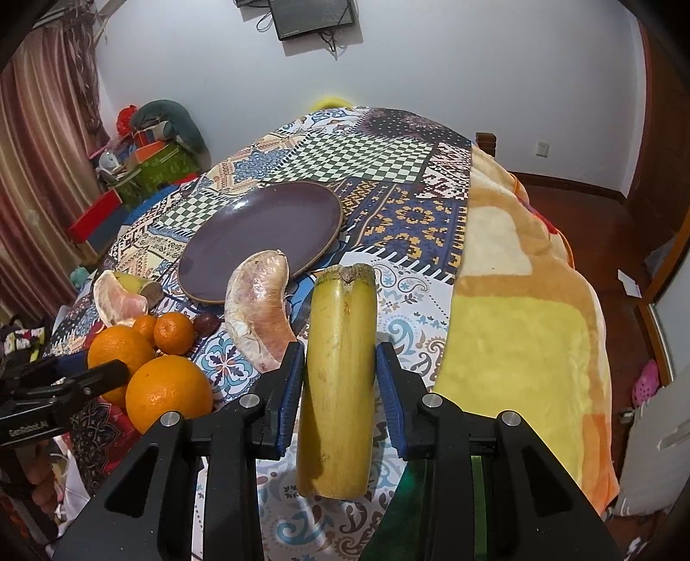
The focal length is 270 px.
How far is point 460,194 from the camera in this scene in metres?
0.280

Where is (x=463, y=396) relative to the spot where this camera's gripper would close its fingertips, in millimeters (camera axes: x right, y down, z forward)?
(77, 31, 12)

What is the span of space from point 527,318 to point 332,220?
0.648 ft

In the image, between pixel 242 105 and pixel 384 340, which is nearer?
pixel 384 340

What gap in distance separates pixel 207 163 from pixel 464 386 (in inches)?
77.36

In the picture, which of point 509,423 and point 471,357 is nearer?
point 509,423

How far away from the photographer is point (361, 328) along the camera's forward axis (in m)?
0.113

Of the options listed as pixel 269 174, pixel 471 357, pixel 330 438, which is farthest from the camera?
pixel 269 174

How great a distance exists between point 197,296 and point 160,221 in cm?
26.3

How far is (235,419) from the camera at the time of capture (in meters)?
0.068

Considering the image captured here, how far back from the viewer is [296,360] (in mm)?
106

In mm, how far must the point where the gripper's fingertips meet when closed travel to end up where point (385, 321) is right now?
65

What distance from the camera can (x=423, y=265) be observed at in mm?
216

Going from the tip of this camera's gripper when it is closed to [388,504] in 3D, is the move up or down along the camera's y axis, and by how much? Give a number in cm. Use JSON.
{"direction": "down", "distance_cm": 7.4}

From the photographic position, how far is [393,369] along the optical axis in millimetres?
97

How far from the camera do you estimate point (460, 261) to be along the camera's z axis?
220mm

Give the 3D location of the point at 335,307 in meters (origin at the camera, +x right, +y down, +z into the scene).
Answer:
(-0.001, 0.009, 0.114)

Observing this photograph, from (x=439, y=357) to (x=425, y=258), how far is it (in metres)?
0.091

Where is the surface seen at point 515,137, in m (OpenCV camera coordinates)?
(1.031, -0.855, 1.103)

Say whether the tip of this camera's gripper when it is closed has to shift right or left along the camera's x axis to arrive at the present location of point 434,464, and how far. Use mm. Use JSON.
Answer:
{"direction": "right", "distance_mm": 23}

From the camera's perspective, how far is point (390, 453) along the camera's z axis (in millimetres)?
122

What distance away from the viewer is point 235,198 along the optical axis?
40.5cm

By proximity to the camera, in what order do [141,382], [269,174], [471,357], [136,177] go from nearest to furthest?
1. [141,382]
2. [471,357]
3. [269,174]
4. [136,177]

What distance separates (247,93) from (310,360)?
165.1 centimetres

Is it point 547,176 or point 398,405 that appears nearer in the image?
point 398,405

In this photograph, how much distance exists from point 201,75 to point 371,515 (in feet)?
6.230

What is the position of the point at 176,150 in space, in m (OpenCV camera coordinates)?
(-1.044, -0.883, 1.338)
